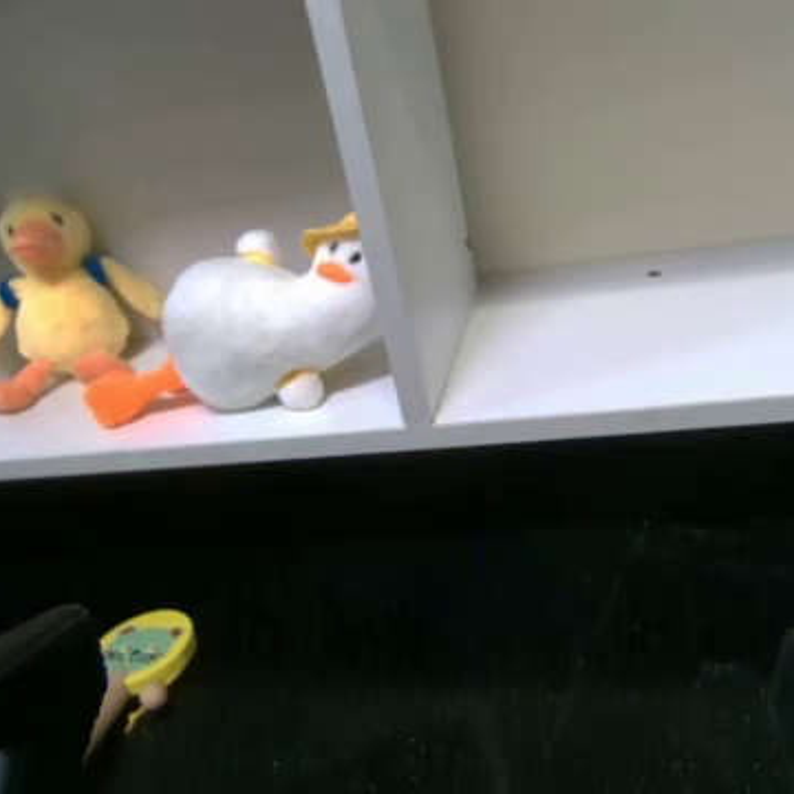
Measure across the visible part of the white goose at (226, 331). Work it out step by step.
True size ≈ 7.4 cm
Endpoints: (215, 258), (239, 406)
Apparent size = sqrt((239 - 215)^2 + (406 - 258)^2) = 150 px
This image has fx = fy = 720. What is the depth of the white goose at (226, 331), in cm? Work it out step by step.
Distance from the camera = focal length * true size / apparent size = 720 * 7.4 / 150 = 35.5 cm
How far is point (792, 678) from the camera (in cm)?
9.4
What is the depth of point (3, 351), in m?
0.468
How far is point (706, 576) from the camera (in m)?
0.331
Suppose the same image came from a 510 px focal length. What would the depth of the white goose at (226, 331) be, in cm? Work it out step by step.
Distance from the camera = focal length * true size / apparent size = 510 * 7.4 / 150 = 25.2 cm
